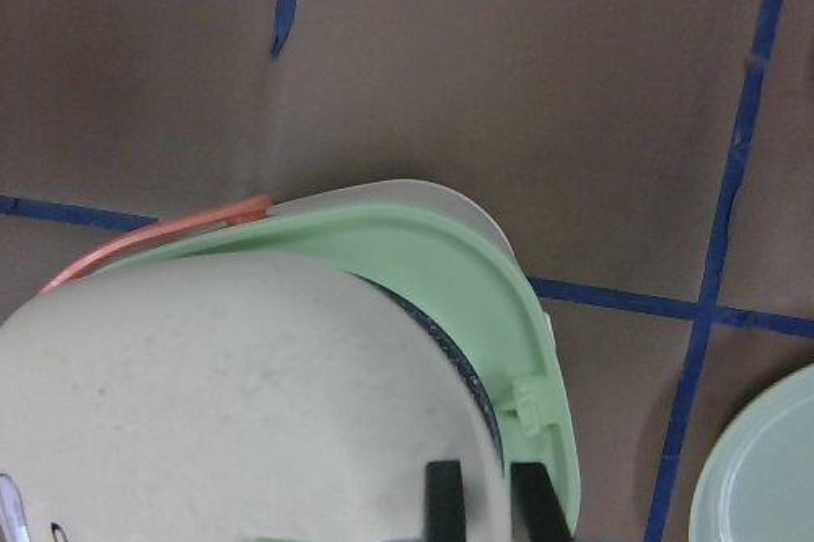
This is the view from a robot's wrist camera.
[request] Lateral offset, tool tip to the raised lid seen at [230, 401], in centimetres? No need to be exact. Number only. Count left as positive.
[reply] 6
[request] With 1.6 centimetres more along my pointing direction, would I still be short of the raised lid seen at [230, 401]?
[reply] yes
